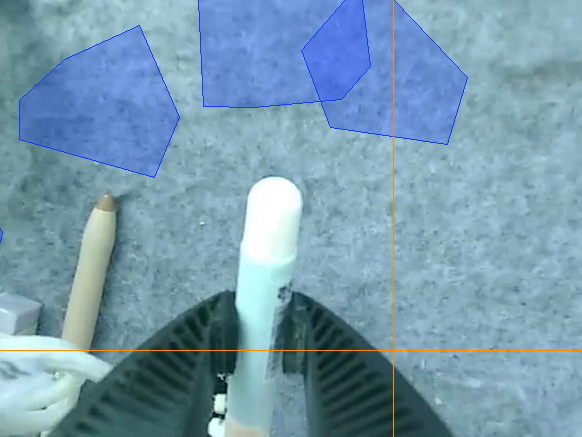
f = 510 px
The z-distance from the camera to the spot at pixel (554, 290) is 0.174 m.
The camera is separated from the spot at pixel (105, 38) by 0.182 m.
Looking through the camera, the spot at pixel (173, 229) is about 0.189 m away.
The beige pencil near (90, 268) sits 0.187 m from the camera.
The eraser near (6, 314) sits 0.187 m from the camera.
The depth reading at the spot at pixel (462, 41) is 0.167 m.
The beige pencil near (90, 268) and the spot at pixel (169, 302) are 0.031 m apart.
